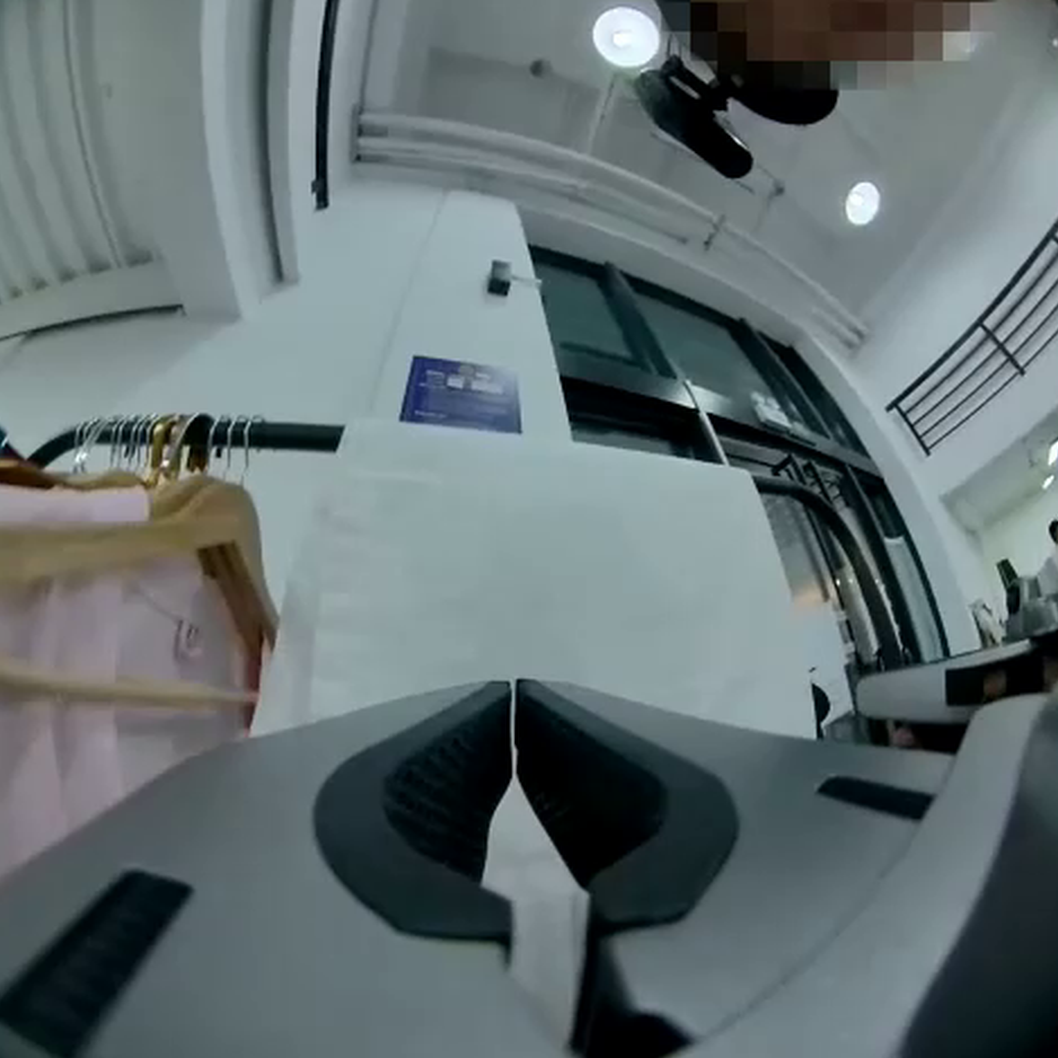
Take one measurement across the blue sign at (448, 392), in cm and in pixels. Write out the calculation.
True size ≈ 29.4 cm
Opposite edges: (407, 388), (519, 401)
Apparent size = √((519 − 407)² + (401 − 388)²) = 113 px
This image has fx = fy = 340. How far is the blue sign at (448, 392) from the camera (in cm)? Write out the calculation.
Depth = focal length × true size ÷ apparent size = 340 × 29.4 ÷ 113 = 88.5 cm
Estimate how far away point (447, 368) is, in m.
0.89
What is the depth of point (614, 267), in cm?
260.5
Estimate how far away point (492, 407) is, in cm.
85.7
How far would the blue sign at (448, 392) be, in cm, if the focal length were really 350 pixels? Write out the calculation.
Depth = focal length × true size ÷ apparent size = 350 × 29.4 ÷ 113 = 91.1 cm
